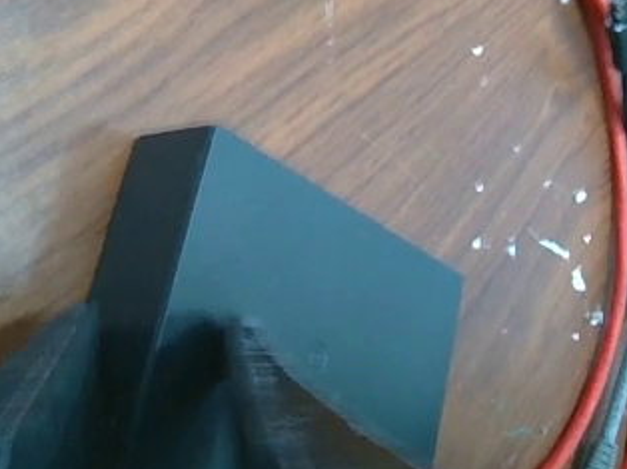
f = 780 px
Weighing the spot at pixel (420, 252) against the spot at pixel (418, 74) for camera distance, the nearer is the spot at pixel (420, 252).
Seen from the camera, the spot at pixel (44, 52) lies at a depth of 14.8 cm.
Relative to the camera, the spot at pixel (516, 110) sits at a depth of 30.2 cm.
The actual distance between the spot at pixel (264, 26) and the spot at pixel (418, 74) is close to 7.0 cm.
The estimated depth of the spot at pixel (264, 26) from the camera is 19.7 cm.
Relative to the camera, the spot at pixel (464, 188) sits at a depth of 27.2 cm.
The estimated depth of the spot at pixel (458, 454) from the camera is 26.7 cm.
